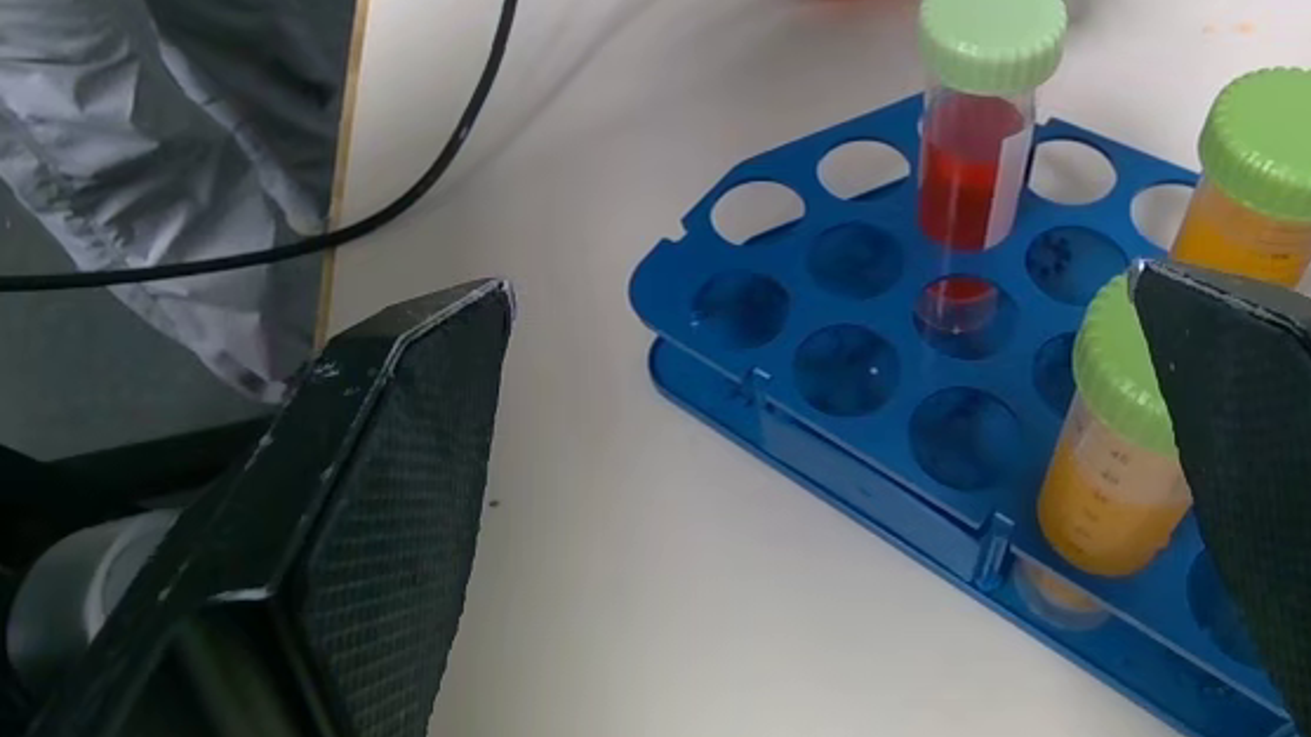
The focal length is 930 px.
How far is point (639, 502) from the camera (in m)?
0.273
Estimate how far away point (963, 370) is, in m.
0.238
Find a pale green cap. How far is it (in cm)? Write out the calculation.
Pixel: (992, 22)
Edge pixels: (921, 31), (1065, 31)
Size in the image = 1065 - 921 = 144 px
Physical size ≈ 3.3 cm
Depth = focal length × physical size / size in the image = 930 × 3.3 / 144 = 21.3 cm
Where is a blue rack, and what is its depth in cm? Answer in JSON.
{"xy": [792, 342], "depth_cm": 24.8}
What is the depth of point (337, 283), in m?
0.336
